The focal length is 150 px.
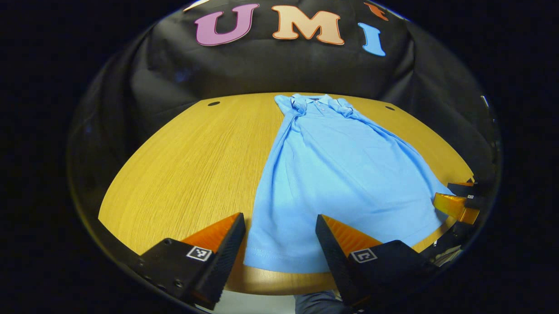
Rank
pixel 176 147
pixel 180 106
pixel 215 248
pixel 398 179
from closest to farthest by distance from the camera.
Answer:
1. pixel 215 248
2. pixel 398 179
3. pixel 176 147
4. pixel 180 106

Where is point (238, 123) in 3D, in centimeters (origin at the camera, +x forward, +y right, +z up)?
(34.7, -10.3, 9.6)

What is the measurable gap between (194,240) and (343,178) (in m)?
0.201

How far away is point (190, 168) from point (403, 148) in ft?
1.433

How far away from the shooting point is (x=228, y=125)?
1.118 ft

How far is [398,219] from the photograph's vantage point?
0.420 feet

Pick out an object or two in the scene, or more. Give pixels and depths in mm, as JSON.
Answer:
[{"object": "light blue polo shirt", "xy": [338, 177], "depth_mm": 197}, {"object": "wooden worktop", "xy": [188, 168], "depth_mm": 218}]

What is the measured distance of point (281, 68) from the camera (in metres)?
0.533

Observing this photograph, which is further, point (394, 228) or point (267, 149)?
point (267, 149)

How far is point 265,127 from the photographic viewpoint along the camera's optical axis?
32.3 centimetres

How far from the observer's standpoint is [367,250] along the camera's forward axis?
62 millimetres

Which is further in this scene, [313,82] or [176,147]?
[313,82]

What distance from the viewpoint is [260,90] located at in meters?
0.612

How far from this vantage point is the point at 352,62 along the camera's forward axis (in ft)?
1.610

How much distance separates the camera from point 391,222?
0.128m

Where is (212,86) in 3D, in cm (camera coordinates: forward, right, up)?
(56.7, -32.1, 38.6)

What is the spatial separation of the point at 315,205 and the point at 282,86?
2.048ft

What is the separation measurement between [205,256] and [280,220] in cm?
10.2
